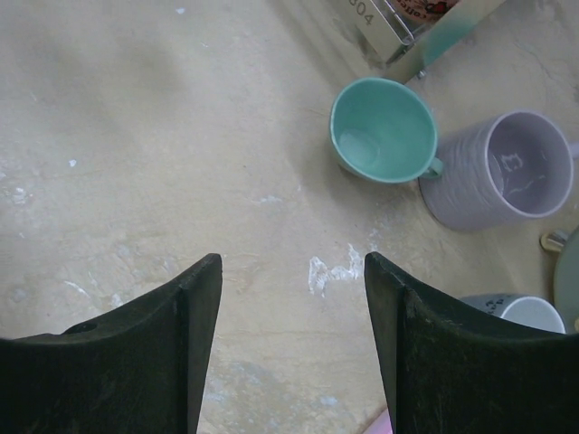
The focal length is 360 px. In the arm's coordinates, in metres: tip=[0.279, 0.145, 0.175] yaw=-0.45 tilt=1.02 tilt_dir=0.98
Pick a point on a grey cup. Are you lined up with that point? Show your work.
Grey cup: at (509, 163)
Spot straight below the gripper: (251, 260)
Gap right in the image ≈ 0.251 m
Gap up in the image ≈ 0.095 m
Image right, in the arm's axes = (cos(yaw), sin(yaw)) = (cos(-0.45), sin(-0.45)) = (0.900, -0.435)
Image up, in the arm's axes = (-sin(yaw), cos(yaw)) = (0.435, 0.900)
Move = gap right × image right + gap up × image up = 0.251 × (0.900, -0.435) + 0.095 × (0.435, 0.900) = (0.267, -0.024) m
Target = tip + move = (0.279, 0.145) + (0.267, -0.024) = (0.546, 0.121) m
Length of the move = √(0.267² + (-0.024)²) = 0.268 m
Lined up (within 0.02 m)? 0.268 ≥ 0.02, so no
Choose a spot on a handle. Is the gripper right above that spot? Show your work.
Handle: at (437, 166)
Spot straight below the gripper: (251, 260)
Gap right in the image ≈ 0.154 m
Gap up in the image ≈ 0.079 m
Image right, in the arm's axes = (cos(yaw), sin(yaw)) = (cos(-0.45), sin(-0.45)) = (0.900, -0.435)
Image up, in the arm's axes = (-sin(yaw), cos(yaw)) = (0.435, 0.900)
Move = gap right × image right + gap up × image up = 0.154 × (0.900, -0.435) + 0.079 × (0.435, 0.900) = (0.173, 0.004) m
Target = tip + move = (0.279, 0.145) + (0.173, 0.004) = (0.452, 0.149) m
Length of the move = √(0.173² + 0.004²) = 0.173 m
Lined up (within 0.02 m)? 0.173 ≥ 0.02, so no
